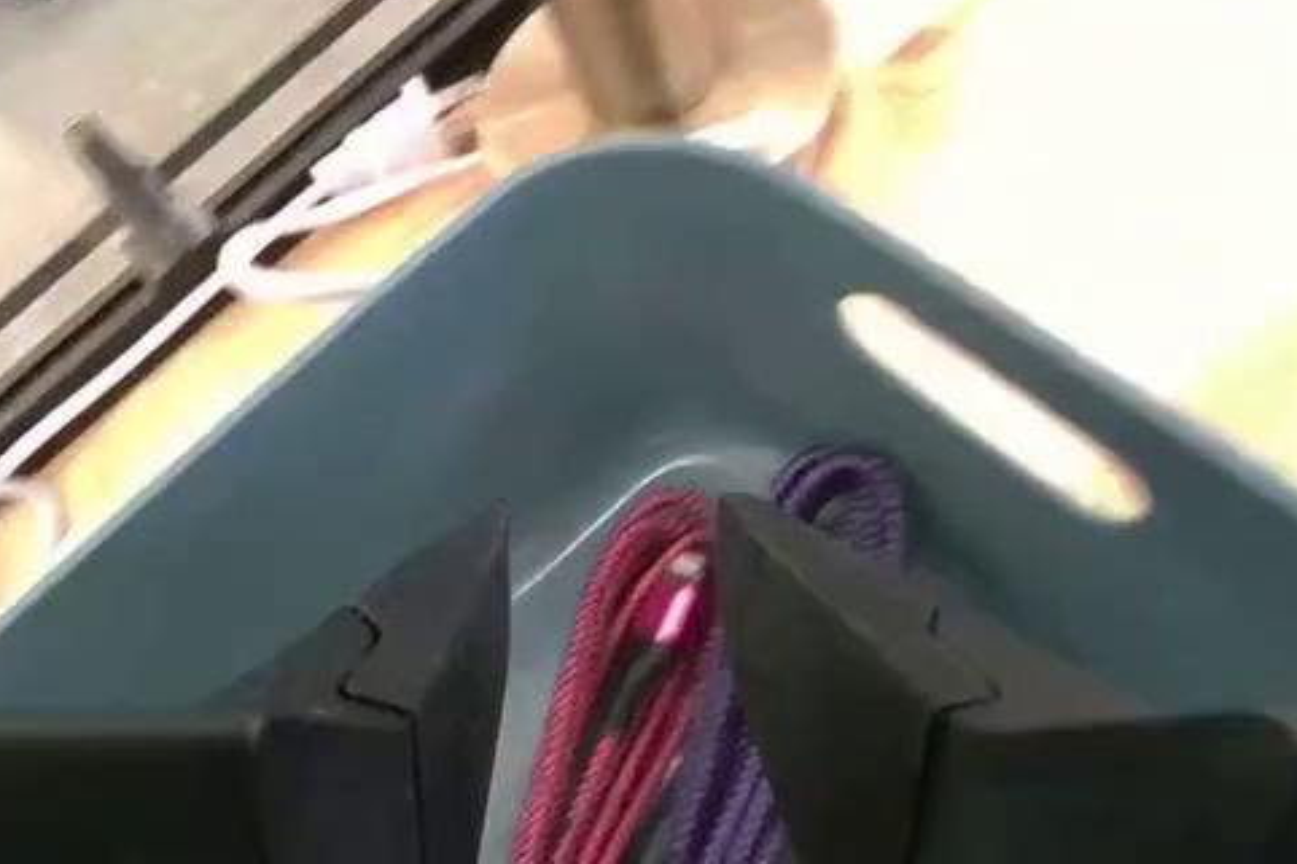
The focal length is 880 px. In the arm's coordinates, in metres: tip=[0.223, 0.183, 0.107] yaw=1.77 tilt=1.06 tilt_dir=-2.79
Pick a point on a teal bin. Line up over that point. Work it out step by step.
Teal bin: at (1072, 566)
Where the gripper would land: (688, 702)
Gap right in the image ~ 0.059 m
Gap up in the image ~ 0.003 m
Image right, in the arm's axes = (cos(yaw), sin(yaw)) = (cos(1.77), sin(1.77)) = (-0.198, 0.980)
Image up, in the arm's axes = (-sin(yaw), cos(yaw)) = (-0.980, -0.198)
Move = gap right * image right + gap up * image up = 0.059 * (-0.198, 0.980) + 0.003 * (-0.980, -0.198) = (-0.015, 0.057) m
New position = tip + move = (0.223, 0.183) + (-0.015, 0.057) = (0.208, 0.240) m
Distance to move = sqrt((-0.015)**2 + 0.057**2) = 0.059 m
Already lined up (within 0.02 m)? 0.059 >= 0.02, so no
